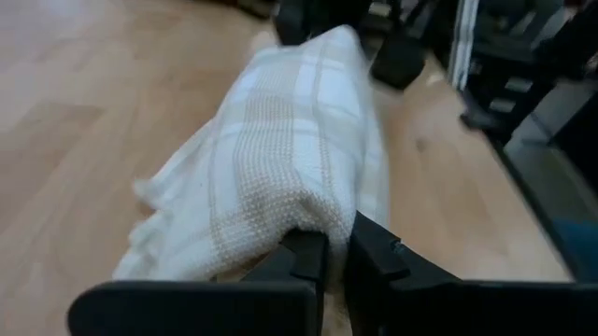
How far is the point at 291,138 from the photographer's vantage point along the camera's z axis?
0.346 feet

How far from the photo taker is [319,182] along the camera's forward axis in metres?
0.09

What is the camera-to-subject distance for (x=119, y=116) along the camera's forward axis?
0.860 feet

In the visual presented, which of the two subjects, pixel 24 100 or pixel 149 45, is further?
pixel 149 45

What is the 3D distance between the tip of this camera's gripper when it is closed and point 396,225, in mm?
142

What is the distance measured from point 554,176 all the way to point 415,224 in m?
1.99

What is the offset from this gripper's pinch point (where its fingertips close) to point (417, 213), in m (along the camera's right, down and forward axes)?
(0.085, 0.016, 0.139)

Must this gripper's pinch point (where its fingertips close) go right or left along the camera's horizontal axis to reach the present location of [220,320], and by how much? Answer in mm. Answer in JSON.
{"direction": "left", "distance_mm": 20}

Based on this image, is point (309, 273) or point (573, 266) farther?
point (573, 266)

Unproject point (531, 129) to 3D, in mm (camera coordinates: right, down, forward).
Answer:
(1594, -291, 2078)

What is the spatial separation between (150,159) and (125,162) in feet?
0.06

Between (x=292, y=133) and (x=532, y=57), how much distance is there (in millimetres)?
609

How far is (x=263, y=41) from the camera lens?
1.410 ft

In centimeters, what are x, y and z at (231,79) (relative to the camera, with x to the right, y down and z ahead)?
(-7.9, -10.3, 34.1)

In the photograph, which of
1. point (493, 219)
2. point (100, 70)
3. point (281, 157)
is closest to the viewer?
point (281, 157)

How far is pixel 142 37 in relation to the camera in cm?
37.2

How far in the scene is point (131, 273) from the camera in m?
0.16

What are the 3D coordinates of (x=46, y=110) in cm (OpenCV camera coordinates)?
(-21.3, -5.1, 25.0)

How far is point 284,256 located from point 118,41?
394 millimetres

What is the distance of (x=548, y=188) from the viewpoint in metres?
1.61

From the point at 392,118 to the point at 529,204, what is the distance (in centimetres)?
15.9

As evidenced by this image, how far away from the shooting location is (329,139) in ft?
0.35

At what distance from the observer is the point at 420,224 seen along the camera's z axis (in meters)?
0.24

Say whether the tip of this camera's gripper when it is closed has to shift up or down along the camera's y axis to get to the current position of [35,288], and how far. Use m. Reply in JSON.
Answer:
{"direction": "down", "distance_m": 0.043}

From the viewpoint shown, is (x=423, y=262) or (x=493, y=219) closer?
(x=423, y=262)

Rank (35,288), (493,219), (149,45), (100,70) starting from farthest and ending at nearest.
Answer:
1. (149,45)
2. (100,70)
3. (493,219)
4. (35,288)

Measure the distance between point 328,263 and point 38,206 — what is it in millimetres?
202
